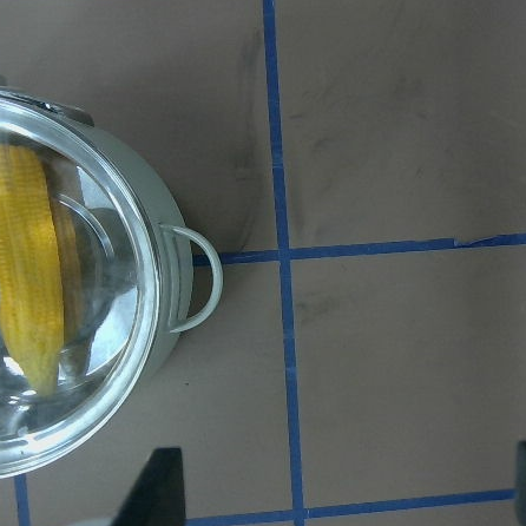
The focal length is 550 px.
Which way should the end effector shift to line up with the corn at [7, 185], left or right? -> From what I can see, left.
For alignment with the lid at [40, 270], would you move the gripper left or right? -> Pretty sure it's left.
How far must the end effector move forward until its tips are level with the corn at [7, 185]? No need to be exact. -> That'd be 222 millimeters.
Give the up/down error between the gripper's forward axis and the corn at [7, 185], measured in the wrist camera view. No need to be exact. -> Roughly 85 millimeters up.
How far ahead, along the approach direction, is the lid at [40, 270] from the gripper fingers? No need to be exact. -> The lid at [40, 270]: 227 millimeters.
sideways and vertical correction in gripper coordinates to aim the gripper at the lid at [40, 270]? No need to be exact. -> It's 198 millimeters left and 26 millimeters up in the gripper's frame.
